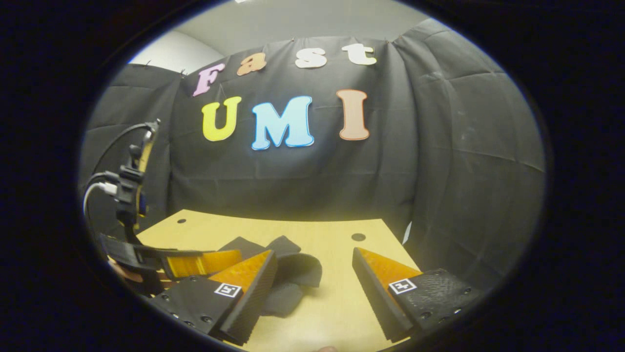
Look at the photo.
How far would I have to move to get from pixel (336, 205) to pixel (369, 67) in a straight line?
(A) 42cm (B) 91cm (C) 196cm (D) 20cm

B

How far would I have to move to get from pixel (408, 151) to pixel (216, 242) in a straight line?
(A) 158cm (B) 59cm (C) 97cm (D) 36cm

C

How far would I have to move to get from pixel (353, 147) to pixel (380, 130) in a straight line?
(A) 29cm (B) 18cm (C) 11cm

B

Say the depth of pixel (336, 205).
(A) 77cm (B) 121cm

A

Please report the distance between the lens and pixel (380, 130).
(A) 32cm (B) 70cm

B

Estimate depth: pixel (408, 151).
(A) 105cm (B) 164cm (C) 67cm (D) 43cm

C

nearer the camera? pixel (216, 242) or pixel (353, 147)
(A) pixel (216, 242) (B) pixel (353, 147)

A

